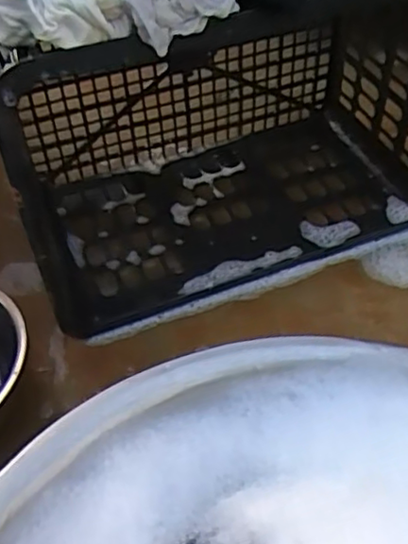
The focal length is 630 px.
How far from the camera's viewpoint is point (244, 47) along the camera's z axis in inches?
31.88

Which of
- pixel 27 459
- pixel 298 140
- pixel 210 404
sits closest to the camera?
pixel 27 459

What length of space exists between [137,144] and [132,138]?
1.4 cm

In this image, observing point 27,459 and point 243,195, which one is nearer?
point 27,459

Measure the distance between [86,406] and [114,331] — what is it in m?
0.258

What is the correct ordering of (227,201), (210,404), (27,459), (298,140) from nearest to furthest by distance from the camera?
1. (27,459)
2. (210,404)
3. (227,201)
4. (298,140)

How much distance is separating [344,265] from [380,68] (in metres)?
0.259

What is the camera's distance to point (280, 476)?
43.9 centimetres

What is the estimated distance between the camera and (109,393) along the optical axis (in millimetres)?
469

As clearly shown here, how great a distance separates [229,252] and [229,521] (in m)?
0.395

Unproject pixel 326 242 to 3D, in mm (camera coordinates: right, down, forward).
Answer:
(150, -36, 765)

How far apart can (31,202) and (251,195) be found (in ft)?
1.182

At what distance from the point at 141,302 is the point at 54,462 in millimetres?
297

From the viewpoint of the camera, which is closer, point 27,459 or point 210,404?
point 27,459

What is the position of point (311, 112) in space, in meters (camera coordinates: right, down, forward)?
(0.161, -0.237, 0.937)

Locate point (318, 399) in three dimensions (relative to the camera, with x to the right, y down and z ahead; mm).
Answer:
(89, 99, 478)

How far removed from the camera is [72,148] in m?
0.838

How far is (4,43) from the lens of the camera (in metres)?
0.518

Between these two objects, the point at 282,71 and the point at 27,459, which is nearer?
the point at 27,459

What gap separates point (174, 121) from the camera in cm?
85.5

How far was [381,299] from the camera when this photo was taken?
739mm

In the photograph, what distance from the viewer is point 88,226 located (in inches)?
31.88

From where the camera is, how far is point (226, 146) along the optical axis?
909 millimetres
